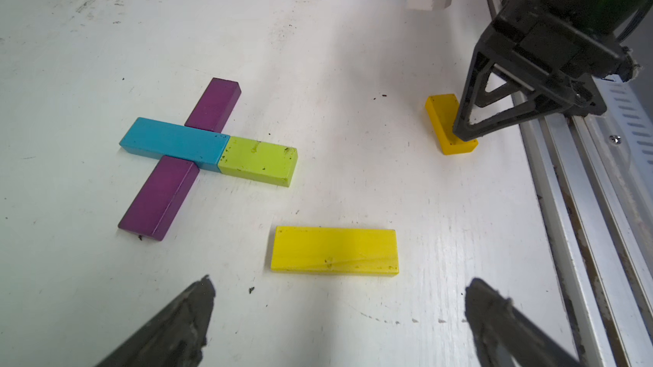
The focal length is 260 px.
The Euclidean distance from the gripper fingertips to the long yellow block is 9.4 cm.
